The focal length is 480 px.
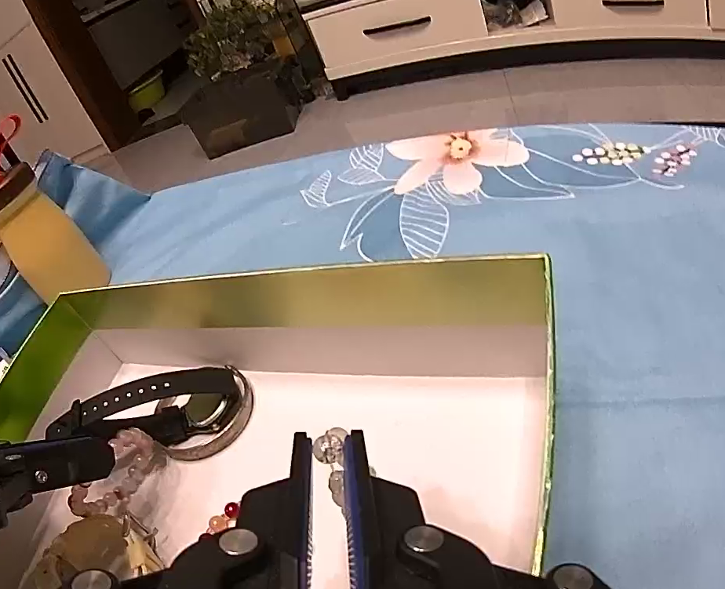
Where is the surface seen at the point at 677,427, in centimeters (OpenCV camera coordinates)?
(13.4, 5.3, 16.6)

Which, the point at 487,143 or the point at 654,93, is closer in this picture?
the point at 487,143

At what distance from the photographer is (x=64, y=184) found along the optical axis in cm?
40.2

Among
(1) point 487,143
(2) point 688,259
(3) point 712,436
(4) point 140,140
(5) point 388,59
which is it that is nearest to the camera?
(3) point 712,436

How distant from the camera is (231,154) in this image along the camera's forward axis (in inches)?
66.26

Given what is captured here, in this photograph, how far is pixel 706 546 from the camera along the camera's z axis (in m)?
0.129

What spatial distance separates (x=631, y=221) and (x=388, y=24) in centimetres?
148.1

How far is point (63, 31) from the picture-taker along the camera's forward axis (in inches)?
75.53

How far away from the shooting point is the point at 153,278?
36.2cm

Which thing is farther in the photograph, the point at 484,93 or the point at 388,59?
the point at 388,59

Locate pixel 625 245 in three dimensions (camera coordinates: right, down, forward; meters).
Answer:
(0.150, -0.029, 0.246)

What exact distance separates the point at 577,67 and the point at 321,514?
5.619 feet

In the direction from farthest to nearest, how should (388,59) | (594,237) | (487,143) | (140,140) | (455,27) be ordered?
(140,140), (388,59), (455,27), (487,143), (594,237)

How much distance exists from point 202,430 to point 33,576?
0.486 ft

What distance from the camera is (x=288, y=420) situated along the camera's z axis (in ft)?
0.754

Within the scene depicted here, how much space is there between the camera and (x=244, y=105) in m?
1.581

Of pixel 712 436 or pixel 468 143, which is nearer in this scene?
pixel 712 436

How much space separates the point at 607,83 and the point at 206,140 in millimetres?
1417

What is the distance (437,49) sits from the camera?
59.13 inches

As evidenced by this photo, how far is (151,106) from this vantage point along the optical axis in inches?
108.99

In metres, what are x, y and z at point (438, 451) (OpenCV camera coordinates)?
(0.033, 0.066, 0.195)

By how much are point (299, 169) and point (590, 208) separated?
0.245 metres

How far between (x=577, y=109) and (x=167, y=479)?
4.622ft
